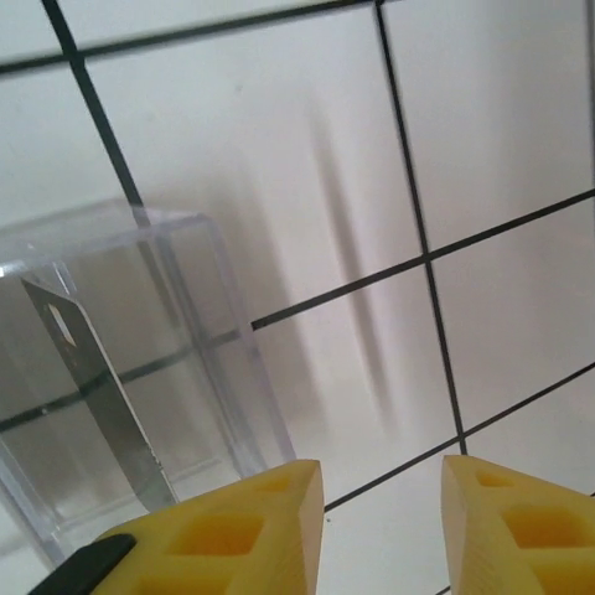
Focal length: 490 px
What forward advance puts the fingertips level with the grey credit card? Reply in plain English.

6.3 cm along the approach axis.

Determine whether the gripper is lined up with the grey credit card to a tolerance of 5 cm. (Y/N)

N

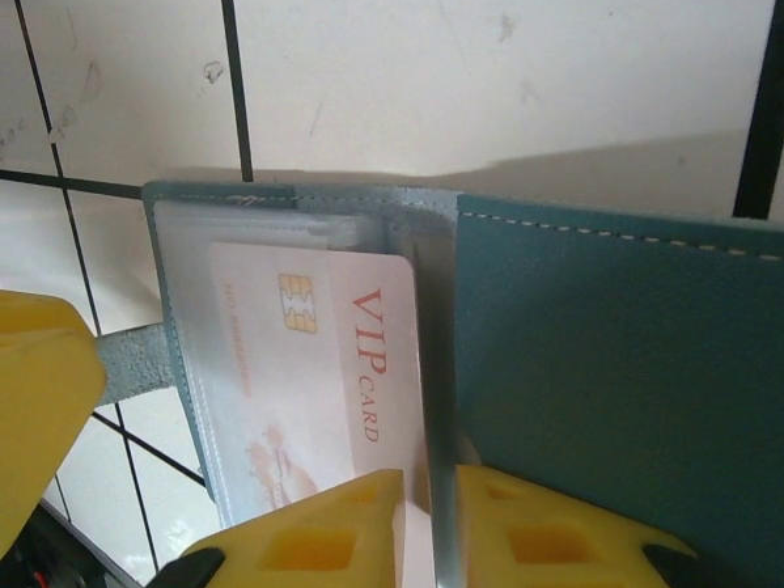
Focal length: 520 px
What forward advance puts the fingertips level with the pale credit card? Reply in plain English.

1.6 cm along the approach axis.

